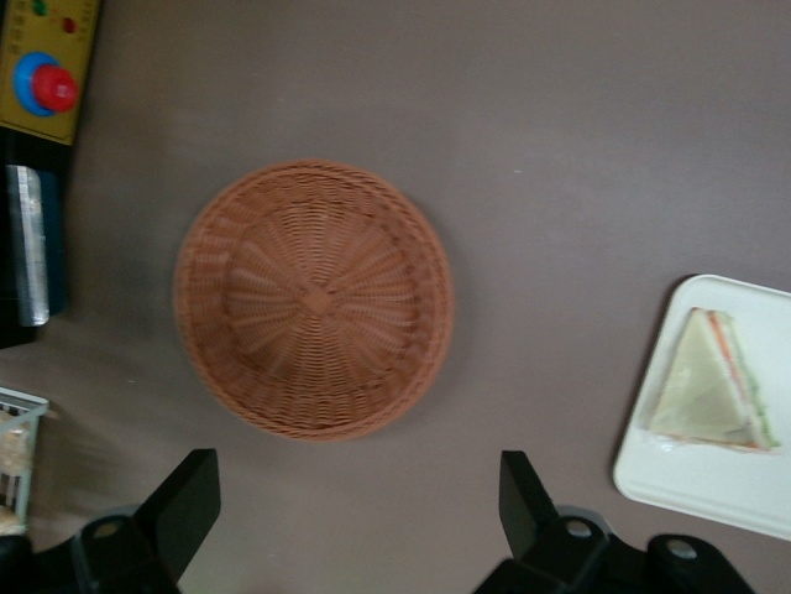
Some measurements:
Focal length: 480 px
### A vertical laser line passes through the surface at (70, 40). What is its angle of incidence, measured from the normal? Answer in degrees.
about 89 deg

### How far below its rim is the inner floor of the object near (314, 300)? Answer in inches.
about 1.8 inches

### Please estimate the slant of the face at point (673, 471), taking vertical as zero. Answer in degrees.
about 90 deg

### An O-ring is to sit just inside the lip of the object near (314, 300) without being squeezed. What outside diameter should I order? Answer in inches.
about 10.8 inches

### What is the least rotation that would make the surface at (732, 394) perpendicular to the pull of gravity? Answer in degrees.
about 1 deg

